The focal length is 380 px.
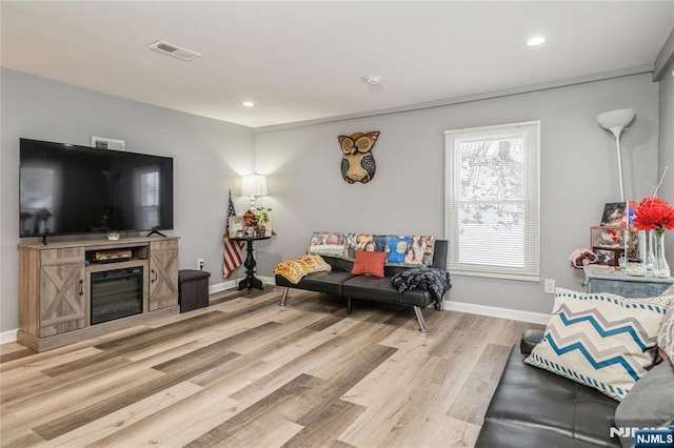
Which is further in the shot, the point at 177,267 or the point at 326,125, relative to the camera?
the point at 326,125

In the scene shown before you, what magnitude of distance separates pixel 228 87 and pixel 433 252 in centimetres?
288

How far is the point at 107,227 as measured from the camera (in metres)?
3.93

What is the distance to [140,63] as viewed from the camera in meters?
3.28

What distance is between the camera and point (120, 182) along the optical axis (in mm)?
4023

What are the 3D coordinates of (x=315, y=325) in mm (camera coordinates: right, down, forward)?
(-224, 1056, 3914)

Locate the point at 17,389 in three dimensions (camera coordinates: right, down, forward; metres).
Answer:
(-2.18, 1.13, 2.57)

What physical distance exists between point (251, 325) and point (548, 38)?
3.64 m

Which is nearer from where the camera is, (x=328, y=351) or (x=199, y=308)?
(x=328, y=351)

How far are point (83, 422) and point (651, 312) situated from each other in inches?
116

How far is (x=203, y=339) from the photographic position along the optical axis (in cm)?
352

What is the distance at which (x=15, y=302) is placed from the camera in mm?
3512

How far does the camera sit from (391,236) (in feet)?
15.5

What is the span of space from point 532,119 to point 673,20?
1.41 metres

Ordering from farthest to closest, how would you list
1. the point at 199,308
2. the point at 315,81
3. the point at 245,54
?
1. the point at 199,308
2. the point at 315,81
3. the point at 245,54

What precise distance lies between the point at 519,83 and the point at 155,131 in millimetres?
4175

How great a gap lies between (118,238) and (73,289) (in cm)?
71

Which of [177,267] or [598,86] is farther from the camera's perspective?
[177,267]

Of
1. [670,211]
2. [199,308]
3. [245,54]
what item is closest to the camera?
[670,211]

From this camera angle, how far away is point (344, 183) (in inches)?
205

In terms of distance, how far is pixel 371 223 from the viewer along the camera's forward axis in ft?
16.4

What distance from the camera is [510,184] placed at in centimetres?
406

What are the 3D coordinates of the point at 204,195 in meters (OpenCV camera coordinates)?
(-1.84, -0.40, 5.25)
